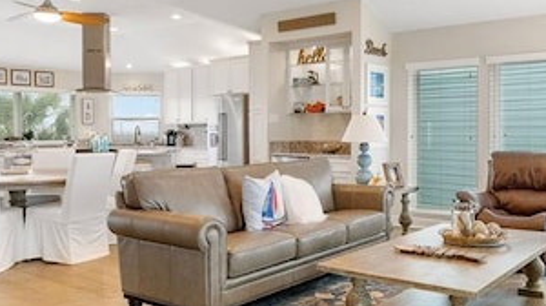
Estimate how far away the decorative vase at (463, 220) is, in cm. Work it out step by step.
Endpoints: (465, 200), (461, 236)
Physical span ≈ 22.5 cm
Apparent span = √((465 − 461)² + (236 − 200)²) = 36 px
Focal length ≈ 550 px
Distance = focal length × physical span / apparent span = 550 × 22.5 / 36 = 343.8 cm
